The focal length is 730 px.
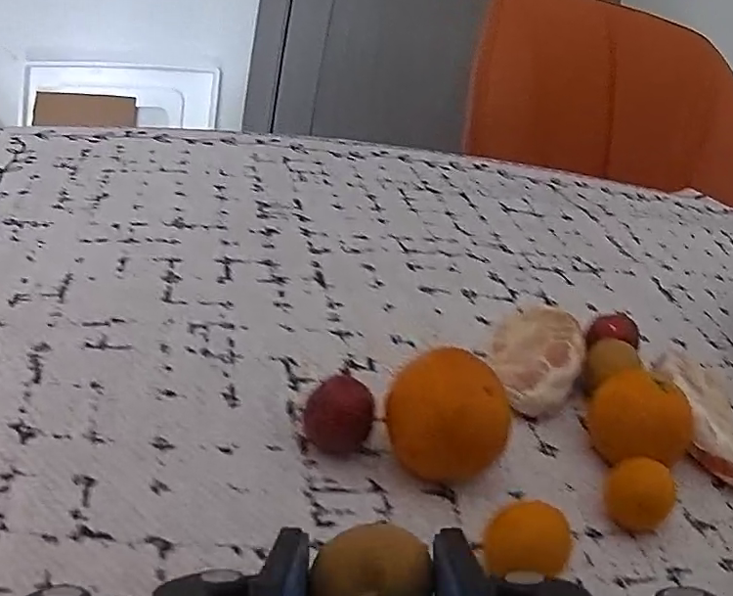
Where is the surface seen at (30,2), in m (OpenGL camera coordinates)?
(-0.767, 0.697, -1.452)

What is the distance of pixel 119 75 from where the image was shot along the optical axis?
156.8 cm

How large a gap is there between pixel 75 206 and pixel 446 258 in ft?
0.637

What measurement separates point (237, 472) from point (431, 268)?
0.168 metres

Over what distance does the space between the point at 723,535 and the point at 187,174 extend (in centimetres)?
34.2

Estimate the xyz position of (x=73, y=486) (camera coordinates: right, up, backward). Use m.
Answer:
(-0.083, -0.052, -0.189)

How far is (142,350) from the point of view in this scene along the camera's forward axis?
0.251 metres

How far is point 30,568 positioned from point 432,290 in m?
0.214

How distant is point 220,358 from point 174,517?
0.076 meters

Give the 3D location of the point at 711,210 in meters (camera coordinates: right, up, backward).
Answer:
(0.300, 0.082, -0.583)

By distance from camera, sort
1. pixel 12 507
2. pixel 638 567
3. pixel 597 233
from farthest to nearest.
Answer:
1. pixel 597 233
2. pixel 638 567
3. pixel 12 507

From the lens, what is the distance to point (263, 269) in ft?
1.052

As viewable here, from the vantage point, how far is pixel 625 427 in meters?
0.235

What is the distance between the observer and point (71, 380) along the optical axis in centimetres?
22.9

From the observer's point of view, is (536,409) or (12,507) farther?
(536,409)

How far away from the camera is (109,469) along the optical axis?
199 millimetres

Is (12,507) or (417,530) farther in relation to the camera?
(417,530)

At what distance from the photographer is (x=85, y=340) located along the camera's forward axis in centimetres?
25.0

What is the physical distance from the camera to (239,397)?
0.240 metres

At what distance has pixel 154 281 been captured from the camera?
296mm

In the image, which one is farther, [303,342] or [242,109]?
[242,109]

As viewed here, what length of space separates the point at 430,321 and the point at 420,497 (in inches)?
4.04

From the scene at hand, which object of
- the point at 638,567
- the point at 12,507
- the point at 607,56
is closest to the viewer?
the point at 12,507
